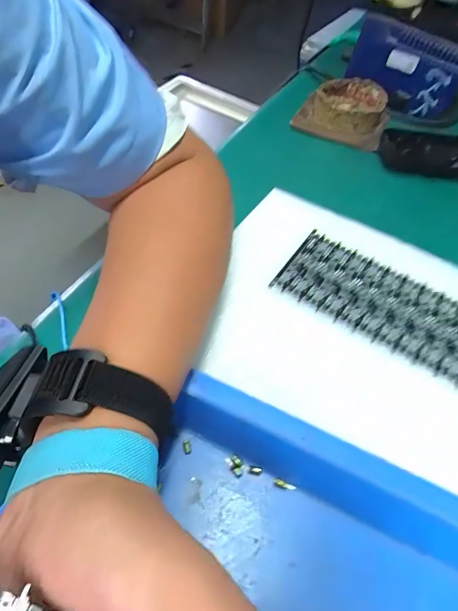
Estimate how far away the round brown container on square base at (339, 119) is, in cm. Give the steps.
Endpoints: (291, 119), (379, 144)
Actual span ≈ 11.7 cm
Span in pixels = √((379 − 291)² + (144 − 119)²) = 91 px
Focal length ≈ 380 px
Distance = focal length × actual span / span in pixels = 380 × 11.7 / 91 = 48.9 cm
